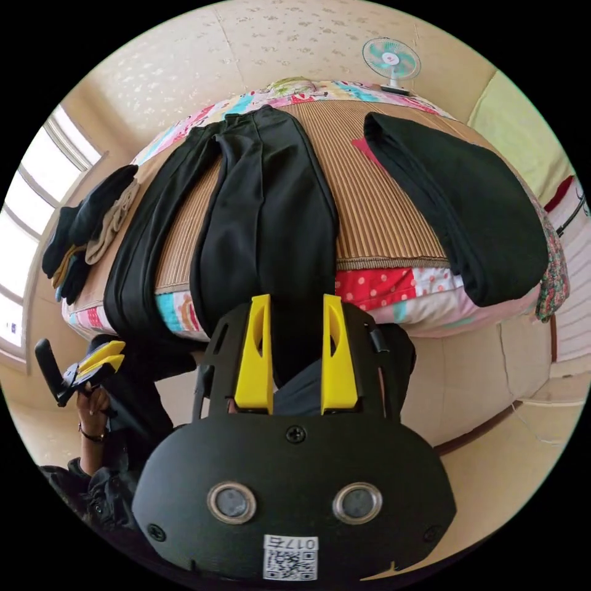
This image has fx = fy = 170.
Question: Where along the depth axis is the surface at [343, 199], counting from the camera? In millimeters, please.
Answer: Looks like 213 millimeters.

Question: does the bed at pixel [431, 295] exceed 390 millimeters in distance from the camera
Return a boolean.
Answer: False

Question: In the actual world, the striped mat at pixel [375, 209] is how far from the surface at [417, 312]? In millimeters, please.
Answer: My estimate is 146 millimeters.

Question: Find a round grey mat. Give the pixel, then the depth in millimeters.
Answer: There isn't a round grey mat in this view.

